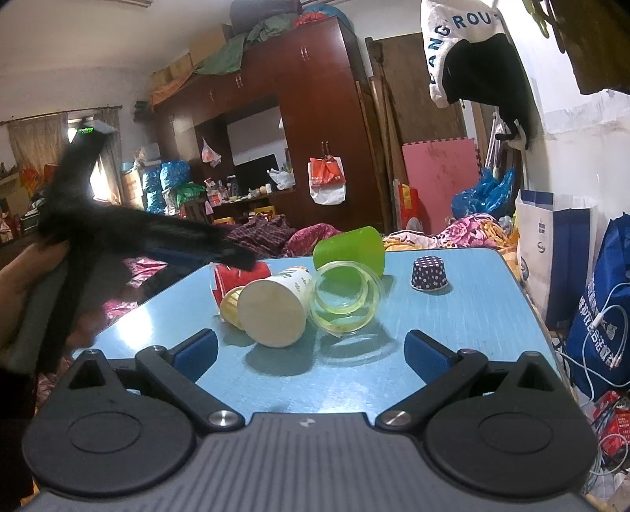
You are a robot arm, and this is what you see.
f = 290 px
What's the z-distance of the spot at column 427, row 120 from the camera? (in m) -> 2.517 m
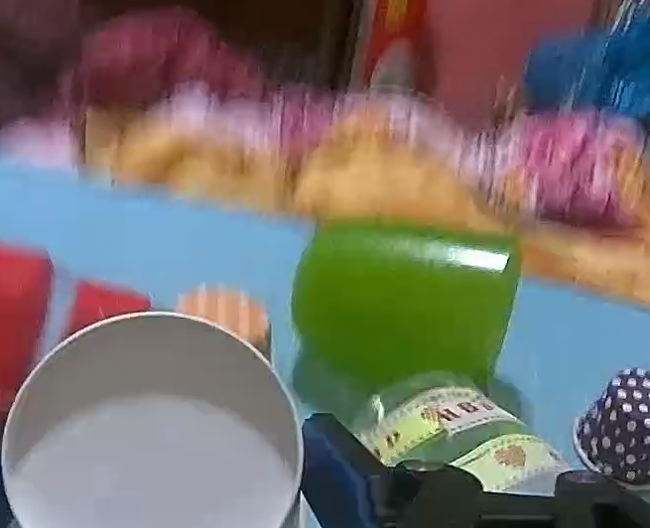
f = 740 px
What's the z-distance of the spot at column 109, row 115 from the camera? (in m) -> 1.212 m
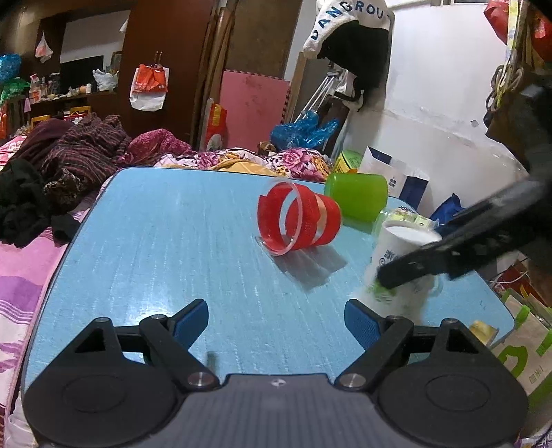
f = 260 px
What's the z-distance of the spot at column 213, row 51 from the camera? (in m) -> 1.977 m
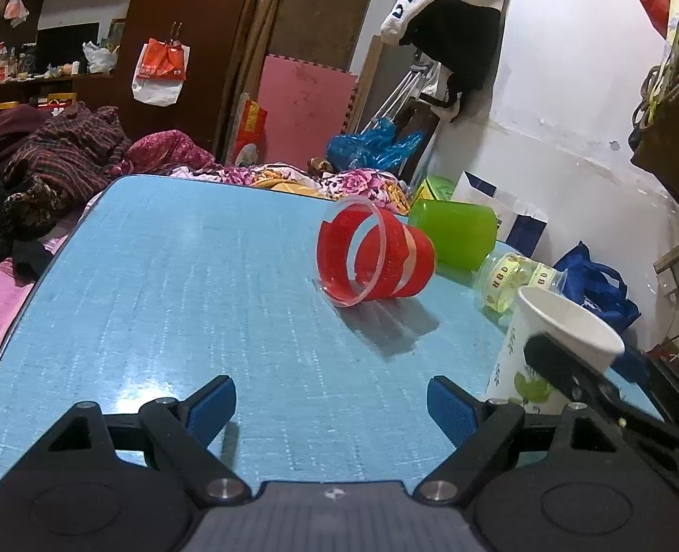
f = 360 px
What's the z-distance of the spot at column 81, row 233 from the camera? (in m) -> 0.238 m
